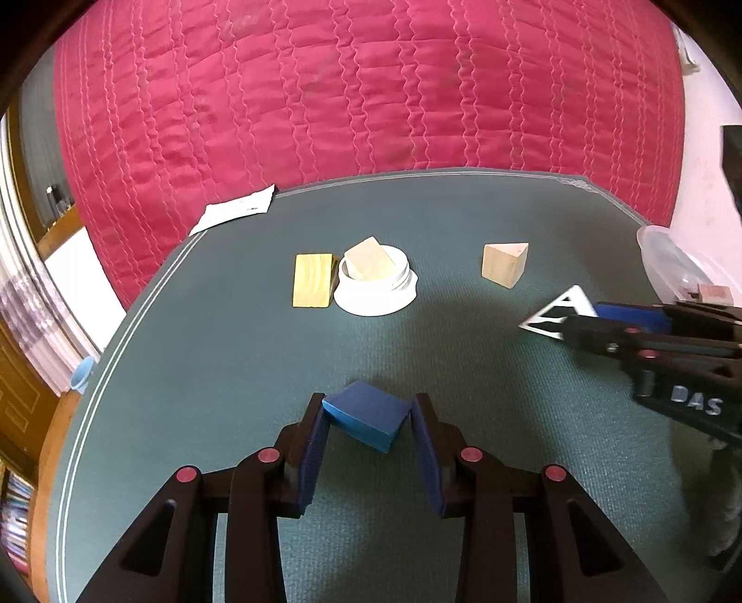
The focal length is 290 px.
Suppose the image is a map with north at the bottom. Is the blue block seen at (x=367, y=420) north of the pale wooden block seen at (x=370, y=263)?

Yes

With the camera looking straight north, which compass direction, west or east, leads from the wooden triangular prism seen at (x=503, y=265) toward the blue block seen at (x=367, y=420)?

West

If a radar at the camera scanned the scene, which of the wooden triangular prism seen at (x=503, y=265) or the blue block seen at (x=367, y=420) would give the shorter echo delay?

The blue block

By the rule that equal-sized things look smaller with distance, which of two equal-sized objects at these positions would seem largest, the blue block seen at (x=367, y=420) or the yellow wooden block seen at (x=314, y=279)?

The blue block

